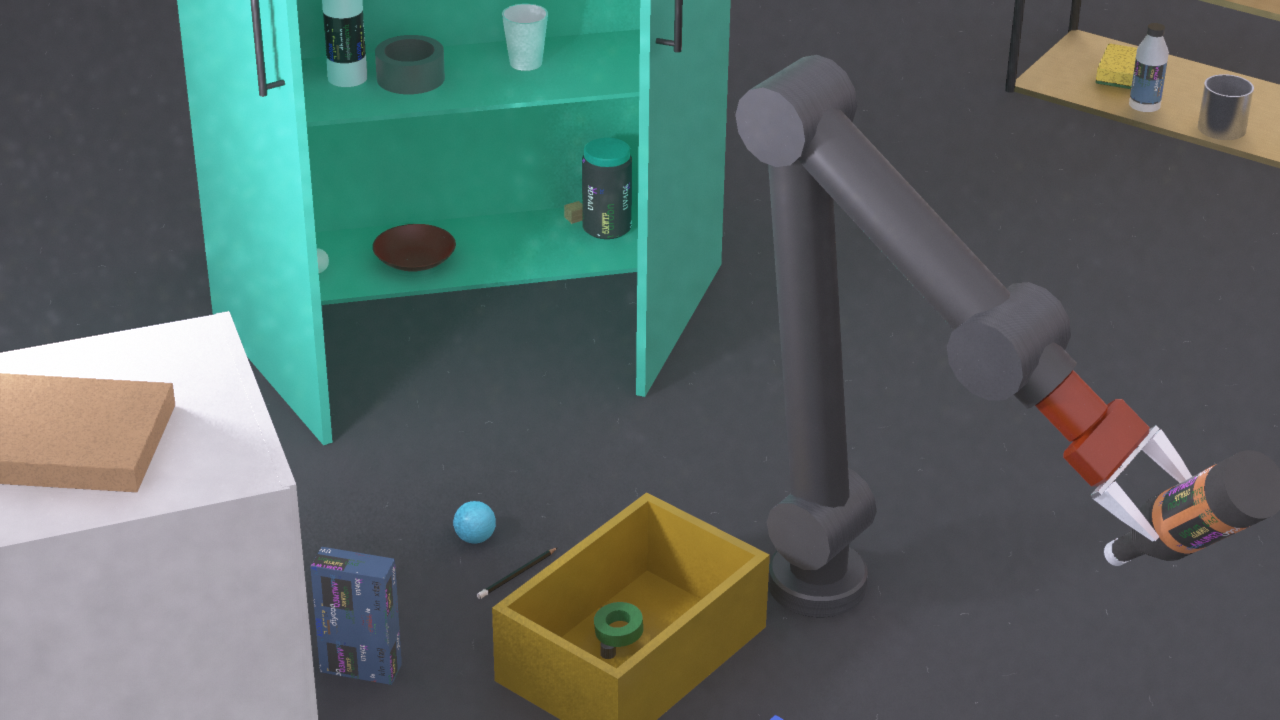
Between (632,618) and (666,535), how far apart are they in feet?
0.45

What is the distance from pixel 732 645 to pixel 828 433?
29.9cm

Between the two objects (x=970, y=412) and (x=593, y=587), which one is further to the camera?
(x=970, y=412)

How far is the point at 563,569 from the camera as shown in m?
2.89

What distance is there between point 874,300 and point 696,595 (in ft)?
2.56

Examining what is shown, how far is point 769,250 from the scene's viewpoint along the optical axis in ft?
12.27

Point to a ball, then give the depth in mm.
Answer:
(474, 522), 3076 mm

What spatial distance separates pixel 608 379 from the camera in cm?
343.4

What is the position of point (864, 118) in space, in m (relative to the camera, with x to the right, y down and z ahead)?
(0.400, -0.431, 4.113)

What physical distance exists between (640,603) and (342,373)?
2.255 feet

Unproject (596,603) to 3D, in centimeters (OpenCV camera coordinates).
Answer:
(-5.6, 31.6, 299.1)

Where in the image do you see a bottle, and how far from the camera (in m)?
(1204, 509), 2.497 m

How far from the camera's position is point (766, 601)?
295.1 cm

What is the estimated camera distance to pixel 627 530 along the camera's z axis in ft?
9.79

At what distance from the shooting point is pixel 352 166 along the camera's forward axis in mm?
3705

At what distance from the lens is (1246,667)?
9.587 feet

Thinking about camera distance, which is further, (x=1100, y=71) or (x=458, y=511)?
(x=1100, y=71)

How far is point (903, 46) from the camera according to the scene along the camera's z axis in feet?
14.27
